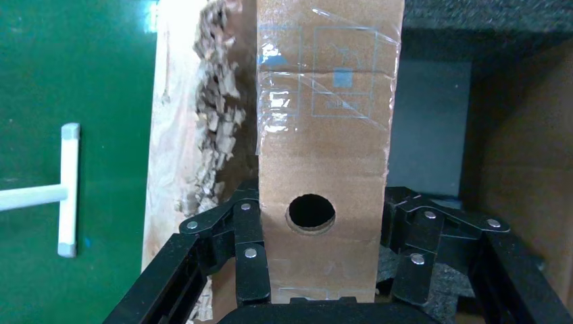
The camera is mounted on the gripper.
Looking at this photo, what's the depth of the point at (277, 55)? 0.110 m
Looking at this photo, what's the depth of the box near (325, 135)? 0.116 m
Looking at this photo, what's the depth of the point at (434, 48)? 0.342 m
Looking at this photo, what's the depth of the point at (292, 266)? 0.130 m
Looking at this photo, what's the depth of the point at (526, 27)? 0.273 m
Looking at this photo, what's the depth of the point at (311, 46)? 0.109 m
